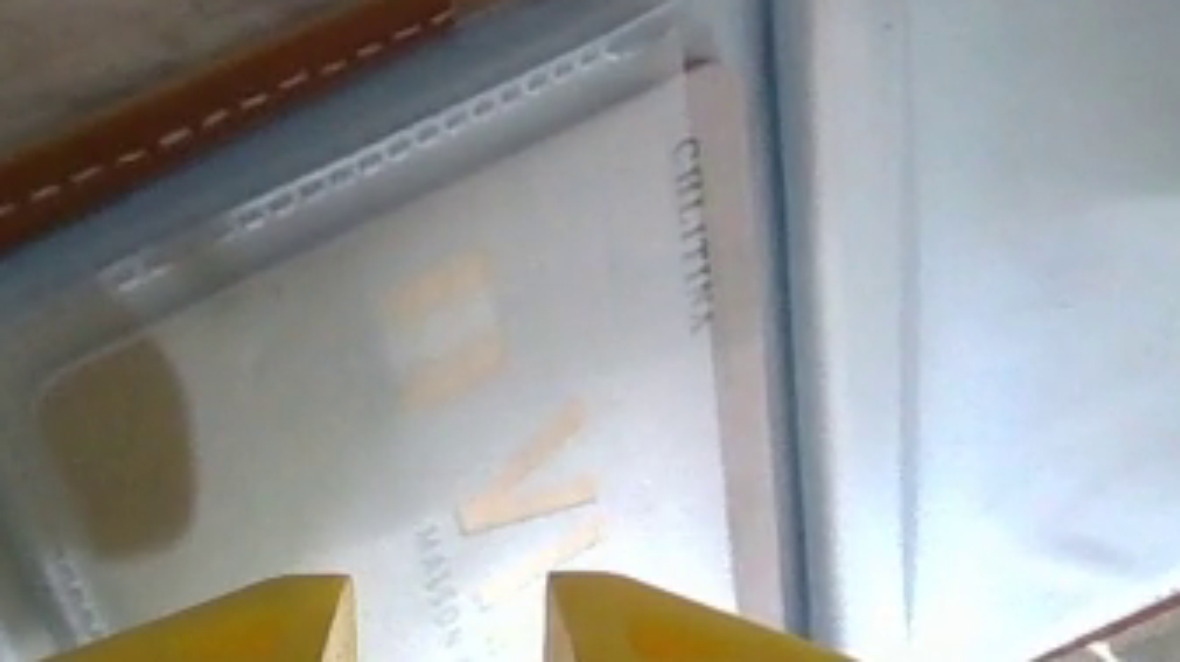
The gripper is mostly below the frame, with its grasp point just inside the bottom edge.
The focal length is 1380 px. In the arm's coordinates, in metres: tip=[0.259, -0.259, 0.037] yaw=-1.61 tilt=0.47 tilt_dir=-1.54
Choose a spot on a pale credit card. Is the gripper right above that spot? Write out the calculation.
Pale credit card: at (453, 411)
Spot straight below the gripper: (362, 523)
Gap right in the picture ≈ 0.008 m
Gap up in the picture ≈ 0.007 m
Picture right, in the arm's axes = (cos(yaw), sin(yaw)) = (cos(-1.61), sin(-1.61)) = (-0.039, -0.999)
Picture up, in the arm's axes = (-sin(yaw), cos(yaw)) = (0.999, -0.039)
Move = gap right × picture right + gap up × picture up = 0.008 × (-0.039, -0.999) + 0.007 × (0.999, -0.039) = (0.007, -0.008) m
Goal = tip + move = (0.259, -0.259) + (0.007, -0.008) = (0.266, -0.267) m
Distance to move = √(0.007² + (-0.008)²) = 0.011 m
Lined up (within 0.02 m)? 0.011 < 0.02, so yes
